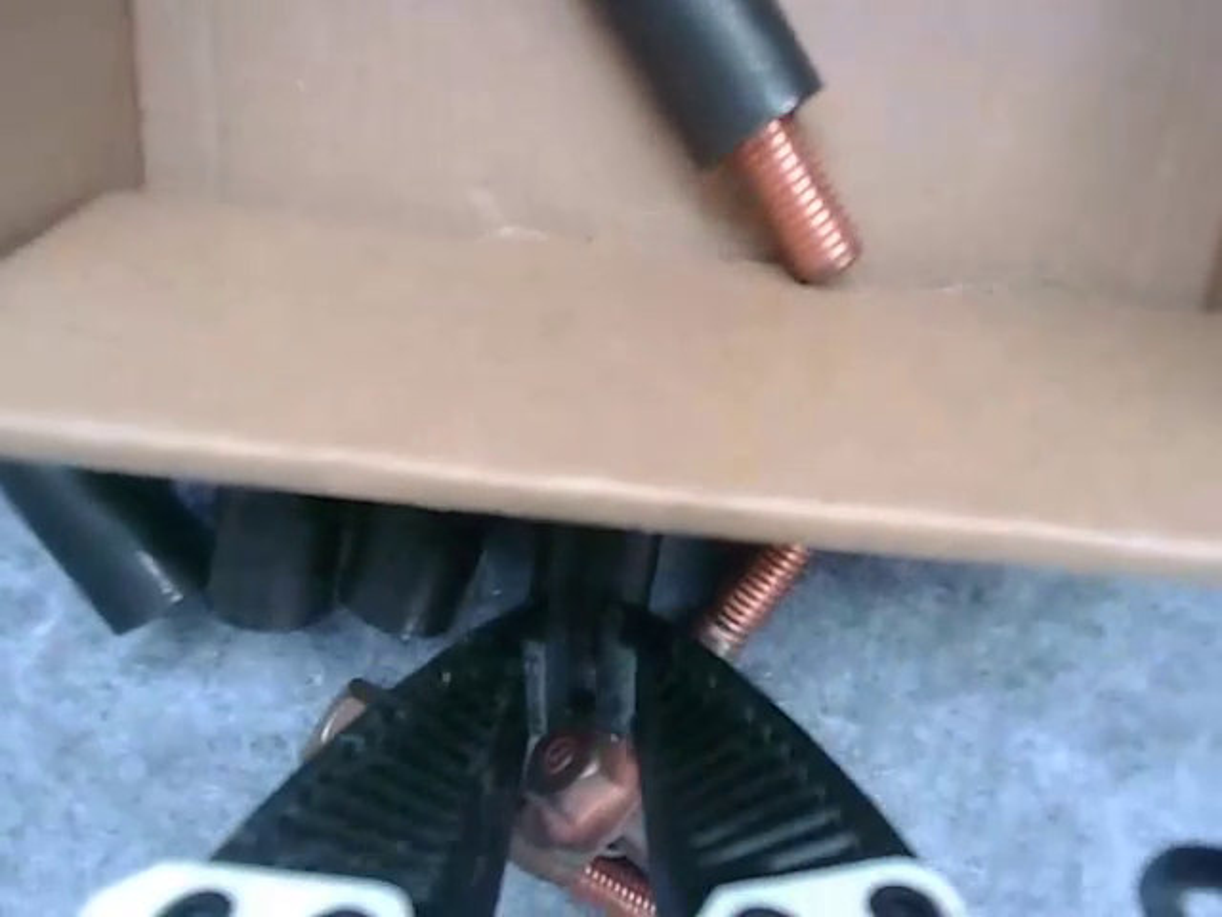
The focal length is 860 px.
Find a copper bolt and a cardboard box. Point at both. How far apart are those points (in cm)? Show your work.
Copper bolt: pixel (778, 163), depth ≈ 10.3 cm
Cardboard box: pixel (396, 249), depth ≈ 11.1 cm
Offset in the image plane ≈ 4.8 cm
Depth offset = 11.1 - 10.3 = 0.8 cm
Straight-line distance = √(offset in the image plane² + depth offset²) = √(4.8² + 0.8²) = 4.9 cm
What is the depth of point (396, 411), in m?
0.08
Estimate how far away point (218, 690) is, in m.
0.15
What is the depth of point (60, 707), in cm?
14.9
